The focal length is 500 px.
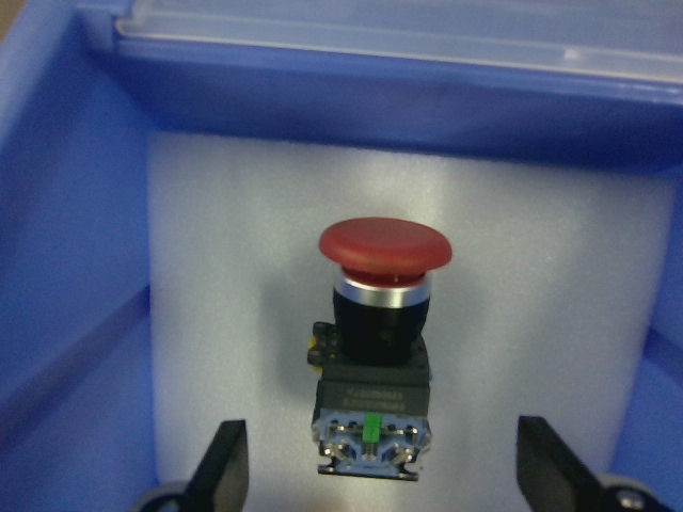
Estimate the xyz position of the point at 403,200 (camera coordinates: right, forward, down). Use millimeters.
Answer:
(21, 170, -19)

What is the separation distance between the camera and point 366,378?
0.15 m

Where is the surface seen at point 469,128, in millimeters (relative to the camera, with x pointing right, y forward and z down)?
(38, 151, -39)

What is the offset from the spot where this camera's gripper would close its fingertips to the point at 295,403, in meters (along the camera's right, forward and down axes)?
(-0.030, 0.030, -0.001)

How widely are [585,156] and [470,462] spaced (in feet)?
0.40

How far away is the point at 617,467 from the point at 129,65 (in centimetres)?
21.3

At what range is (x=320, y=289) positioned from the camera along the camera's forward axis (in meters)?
0.18

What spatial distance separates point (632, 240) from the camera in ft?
0.56

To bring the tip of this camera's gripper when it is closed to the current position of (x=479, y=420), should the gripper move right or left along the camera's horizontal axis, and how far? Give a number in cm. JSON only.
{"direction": "right", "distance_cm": 4.0}

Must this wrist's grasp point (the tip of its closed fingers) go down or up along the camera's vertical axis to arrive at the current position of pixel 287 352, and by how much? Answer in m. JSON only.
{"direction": "up", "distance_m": 0.022}

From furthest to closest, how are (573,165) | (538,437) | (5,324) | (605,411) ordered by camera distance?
(605,411), (573,165), (538,437), (5,324)

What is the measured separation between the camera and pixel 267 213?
172 millimetres

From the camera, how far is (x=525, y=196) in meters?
0.17

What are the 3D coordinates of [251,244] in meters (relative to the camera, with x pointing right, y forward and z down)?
(-0.032, 0.174, -0.004)

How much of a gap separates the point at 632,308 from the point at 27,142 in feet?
0.62

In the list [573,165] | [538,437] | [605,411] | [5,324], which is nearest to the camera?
[5,324]

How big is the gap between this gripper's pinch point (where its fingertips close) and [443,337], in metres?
0.04

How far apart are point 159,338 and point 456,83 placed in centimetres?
13.5

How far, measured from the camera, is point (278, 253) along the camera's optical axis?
0.574ft

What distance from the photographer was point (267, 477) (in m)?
0.20

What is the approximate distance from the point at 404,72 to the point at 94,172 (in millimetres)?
87

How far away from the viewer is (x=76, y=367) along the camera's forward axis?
138 millimetres

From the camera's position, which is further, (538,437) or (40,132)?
(538,437)

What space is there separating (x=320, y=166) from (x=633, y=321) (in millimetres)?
124

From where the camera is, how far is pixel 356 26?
12.6 centimetres

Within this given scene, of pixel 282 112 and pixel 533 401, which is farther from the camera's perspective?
pixel 533 401

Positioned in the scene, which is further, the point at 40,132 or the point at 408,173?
the point at 408,173
